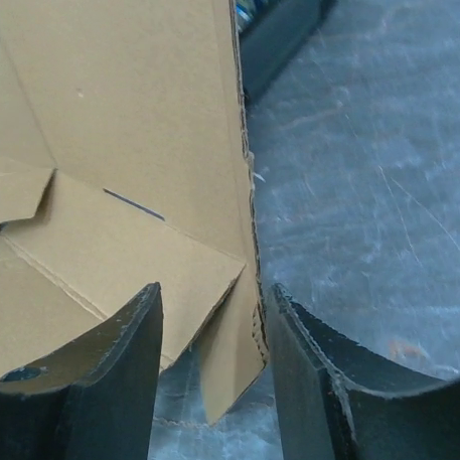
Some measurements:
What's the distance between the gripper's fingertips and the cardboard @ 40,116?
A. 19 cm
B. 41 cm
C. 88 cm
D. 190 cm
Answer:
A. 19 cm
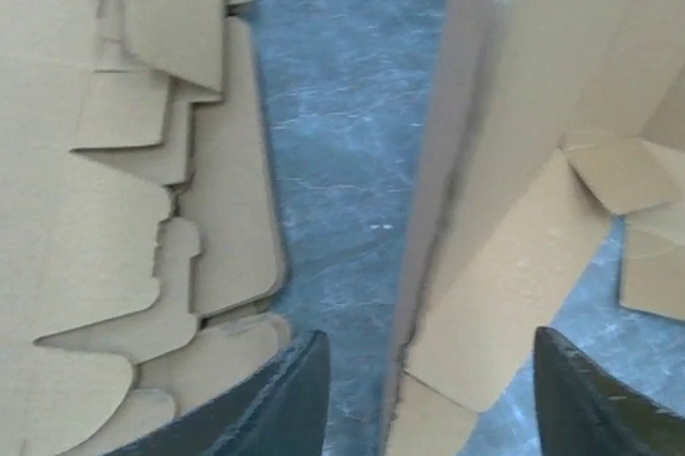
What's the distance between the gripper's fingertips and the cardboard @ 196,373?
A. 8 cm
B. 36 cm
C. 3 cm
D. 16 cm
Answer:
D. 16 cm
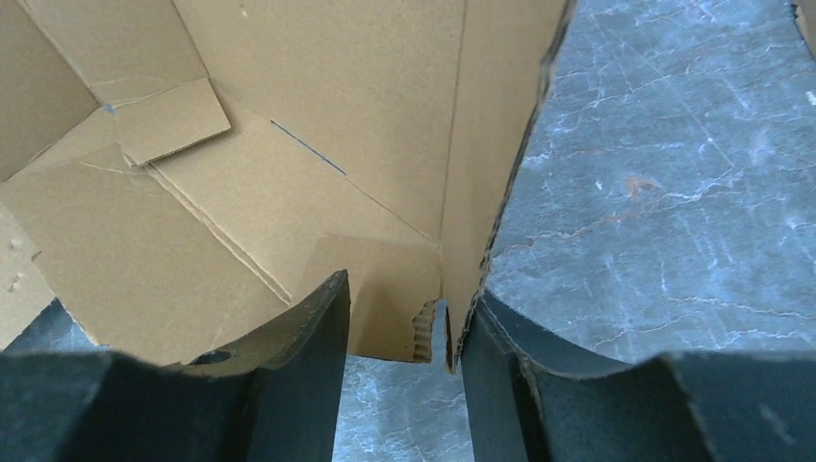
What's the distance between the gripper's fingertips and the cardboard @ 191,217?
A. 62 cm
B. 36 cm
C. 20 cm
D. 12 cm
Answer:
D. 12 cm
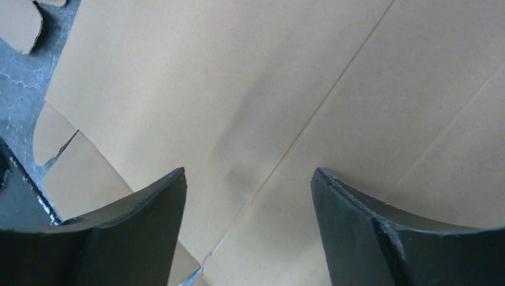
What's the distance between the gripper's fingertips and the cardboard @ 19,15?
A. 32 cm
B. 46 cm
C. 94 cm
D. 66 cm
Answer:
A. 32 cm
